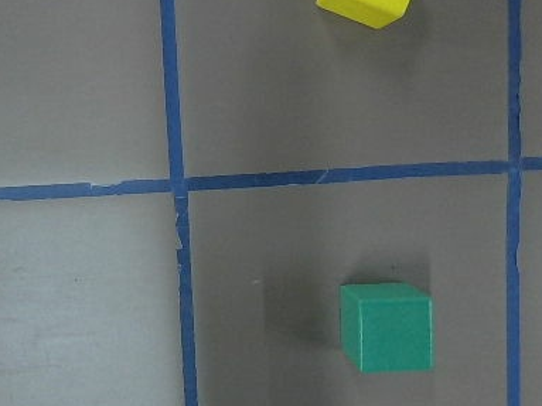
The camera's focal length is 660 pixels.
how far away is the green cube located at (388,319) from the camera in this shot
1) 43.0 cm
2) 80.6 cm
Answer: 1
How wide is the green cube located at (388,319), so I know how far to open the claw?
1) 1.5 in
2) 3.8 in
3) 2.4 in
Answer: 3
